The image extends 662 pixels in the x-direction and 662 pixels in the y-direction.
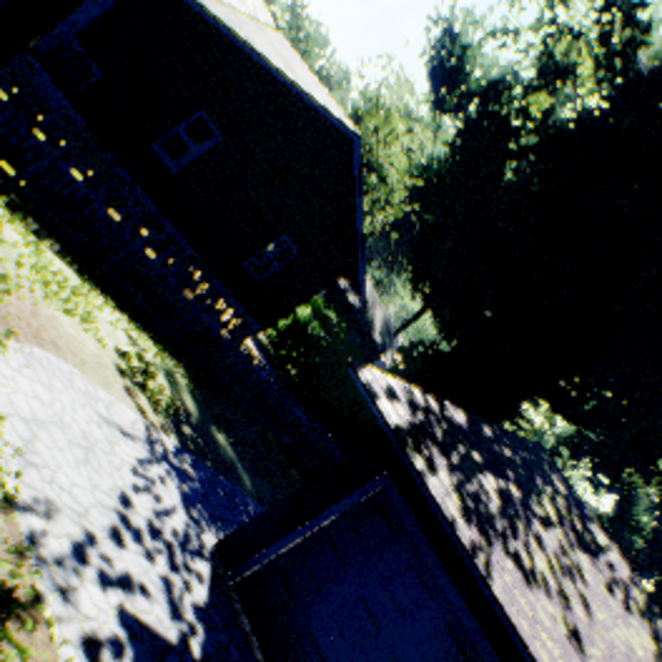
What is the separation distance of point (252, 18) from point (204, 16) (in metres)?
5.14

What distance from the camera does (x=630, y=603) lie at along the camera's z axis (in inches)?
514

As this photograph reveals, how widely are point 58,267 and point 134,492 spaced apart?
5.45 metres

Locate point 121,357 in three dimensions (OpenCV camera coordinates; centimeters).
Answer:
(-373, 60, 1479)

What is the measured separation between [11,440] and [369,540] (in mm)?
5306

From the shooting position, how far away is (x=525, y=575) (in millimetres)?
10409

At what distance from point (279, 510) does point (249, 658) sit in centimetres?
244

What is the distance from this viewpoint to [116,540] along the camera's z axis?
31.3ft

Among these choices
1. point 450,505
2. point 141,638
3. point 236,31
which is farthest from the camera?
point 236,31

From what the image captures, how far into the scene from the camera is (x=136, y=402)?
1385cm

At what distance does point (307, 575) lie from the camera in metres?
11.8

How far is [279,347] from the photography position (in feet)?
128

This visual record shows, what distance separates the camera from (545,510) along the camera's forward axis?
1341cm

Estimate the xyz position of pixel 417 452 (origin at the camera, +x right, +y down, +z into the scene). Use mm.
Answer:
(1211, 1740, 10934)

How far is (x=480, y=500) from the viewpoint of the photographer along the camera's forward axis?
11.3 meters

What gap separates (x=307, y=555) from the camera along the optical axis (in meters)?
11.9

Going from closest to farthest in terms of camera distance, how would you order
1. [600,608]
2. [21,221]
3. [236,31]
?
[600,608], [21,221], [236,31]

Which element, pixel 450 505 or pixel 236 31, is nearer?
pixel 450 505

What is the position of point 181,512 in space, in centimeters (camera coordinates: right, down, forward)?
(-230, 288, 1225)

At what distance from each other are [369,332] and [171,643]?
173 ft

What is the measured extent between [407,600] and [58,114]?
47.3ft

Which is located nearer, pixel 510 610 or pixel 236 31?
pixel 510 610
